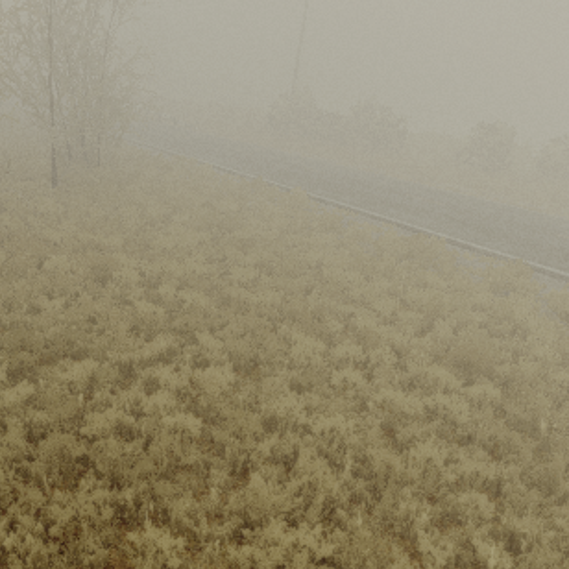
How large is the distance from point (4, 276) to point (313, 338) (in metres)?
6.33

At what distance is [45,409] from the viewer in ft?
25.3

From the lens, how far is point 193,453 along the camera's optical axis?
755 centimetres

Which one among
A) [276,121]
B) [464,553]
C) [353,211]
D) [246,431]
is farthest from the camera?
[276,121]

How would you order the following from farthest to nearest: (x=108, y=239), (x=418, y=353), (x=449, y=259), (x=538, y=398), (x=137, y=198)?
(x=137, y=198), (x=449, y=259), (x=108, y=239), (x=418, y=353), (x=538, y=398)

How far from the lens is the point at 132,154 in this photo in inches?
1059

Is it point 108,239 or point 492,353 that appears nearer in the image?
point 492,353

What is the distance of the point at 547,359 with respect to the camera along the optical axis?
37.7 feet

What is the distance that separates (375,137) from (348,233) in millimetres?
21430

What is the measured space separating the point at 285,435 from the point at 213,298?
15.7 ft

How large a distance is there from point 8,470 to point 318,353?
5.41m

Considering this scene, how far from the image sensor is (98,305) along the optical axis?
35.0 ft

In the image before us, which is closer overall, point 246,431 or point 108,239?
point 246,431

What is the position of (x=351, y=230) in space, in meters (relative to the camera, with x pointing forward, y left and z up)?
(18.02, -1.85, 1.65)

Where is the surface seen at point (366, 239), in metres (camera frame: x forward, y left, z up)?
(18.27, -2.29, 1.39)

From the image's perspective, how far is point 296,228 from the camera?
59.4ft

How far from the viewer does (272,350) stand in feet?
32.9

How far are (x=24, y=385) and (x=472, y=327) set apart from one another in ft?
28.0

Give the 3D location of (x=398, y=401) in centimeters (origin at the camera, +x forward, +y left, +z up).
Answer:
(905, -153, -165)

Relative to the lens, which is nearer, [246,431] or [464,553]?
[464,553]

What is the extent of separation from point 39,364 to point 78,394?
1253 millimetres
